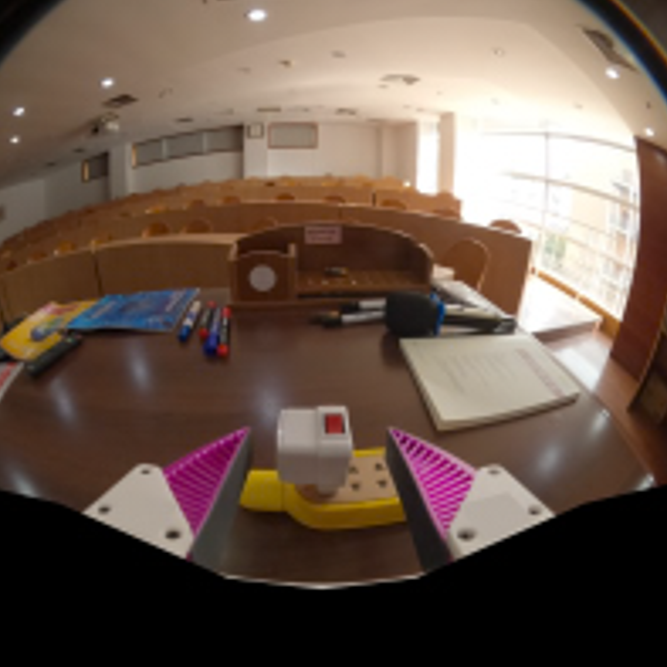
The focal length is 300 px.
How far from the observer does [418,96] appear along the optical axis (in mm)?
3218

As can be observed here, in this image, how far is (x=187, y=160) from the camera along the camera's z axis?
18.067 ft

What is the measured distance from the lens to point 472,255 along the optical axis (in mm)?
1811

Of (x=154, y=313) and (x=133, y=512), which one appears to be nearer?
(x=133, y=512)

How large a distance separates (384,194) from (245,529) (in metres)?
3.838

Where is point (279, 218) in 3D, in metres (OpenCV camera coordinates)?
(-0.546, -1.170, 2.825)

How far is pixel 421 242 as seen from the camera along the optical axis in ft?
8.021

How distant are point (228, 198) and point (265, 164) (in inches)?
114.27

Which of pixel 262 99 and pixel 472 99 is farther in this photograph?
pixel 262 99

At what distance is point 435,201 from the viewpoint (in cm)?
339.3

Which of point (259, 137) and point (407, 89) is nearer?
point (407, 89)

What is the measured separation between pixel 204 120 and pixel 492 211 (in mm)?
5875

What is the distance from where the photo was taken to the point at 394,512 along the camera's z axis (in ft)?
0.652

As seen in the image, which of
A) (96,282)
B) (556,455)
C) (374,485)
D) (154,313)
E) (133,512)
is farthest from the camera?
(96,282)

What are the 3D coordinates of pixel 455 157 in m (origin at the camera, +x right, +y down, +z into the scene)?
(2.277, -3.184, 4.384)

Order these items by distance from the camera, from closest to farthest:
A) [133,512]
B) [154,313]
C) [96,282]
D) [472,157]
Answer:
[133,512], [154,313], [96,282], [472,157]

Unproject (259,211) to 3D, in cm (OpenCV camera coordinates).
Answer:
(-77.8, -128.0, 286.6)

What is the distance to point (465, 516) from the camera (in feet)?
0.243

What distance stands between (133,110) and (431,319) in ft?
15.128

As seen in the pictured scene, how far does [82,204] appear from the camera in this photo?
4924 millimetres

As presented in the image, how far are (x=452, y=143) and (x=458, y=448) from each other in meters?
5.800

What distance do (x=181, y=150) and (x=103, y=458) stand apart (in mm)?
7557

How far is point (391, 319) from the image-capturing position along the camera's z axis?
0.472 metres
